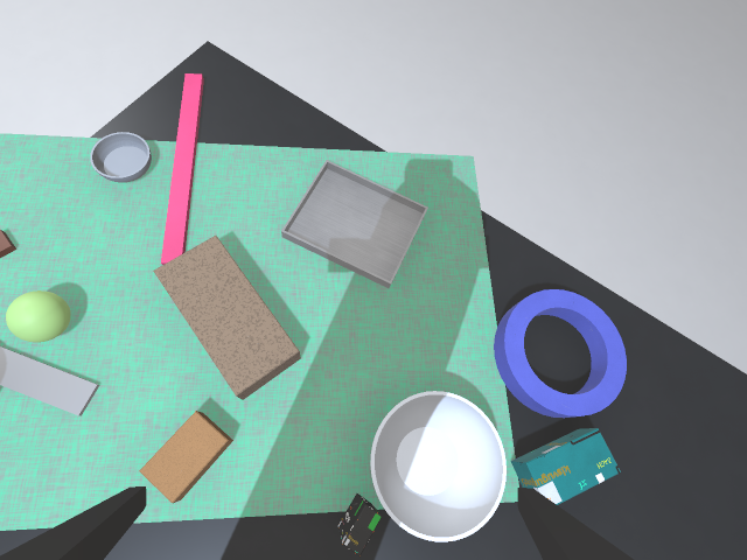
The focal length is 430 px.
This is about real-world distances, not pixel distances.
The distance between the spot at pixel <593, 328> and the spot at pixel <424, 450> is 18.7 cm.
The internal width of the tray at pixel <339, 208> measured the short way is 8.6 cm.
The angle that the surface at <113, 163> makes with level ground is 0°.
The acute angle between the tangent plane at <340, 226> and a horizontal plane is 0°.
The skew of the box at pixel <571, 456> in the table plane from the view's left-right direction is 22°.
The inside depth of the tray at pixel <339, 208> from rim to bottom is 1.1 cm.
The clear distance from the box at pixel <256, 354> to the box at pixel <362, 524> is 11.1 cm.
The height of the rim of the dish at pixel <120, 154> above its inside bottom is 1.3 cm.
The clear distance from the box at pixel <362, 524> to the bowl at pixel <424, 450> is 0.5 cm.
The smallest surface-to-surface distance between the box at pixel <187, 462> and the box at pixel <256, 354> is 2.6 cm.
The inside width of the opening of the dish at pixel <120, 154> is 4.7 cm.
